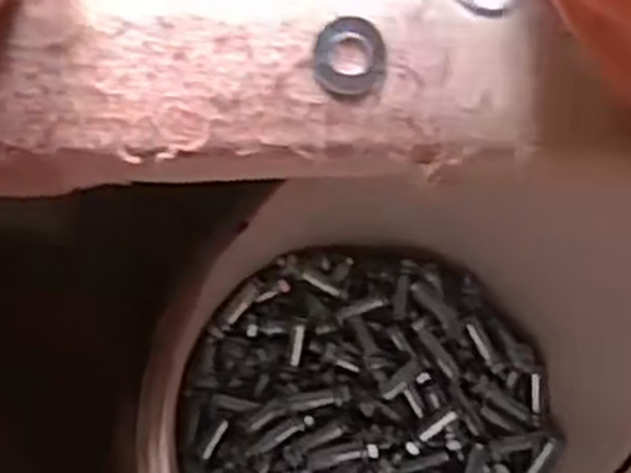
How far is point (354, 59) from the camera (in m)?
0.267
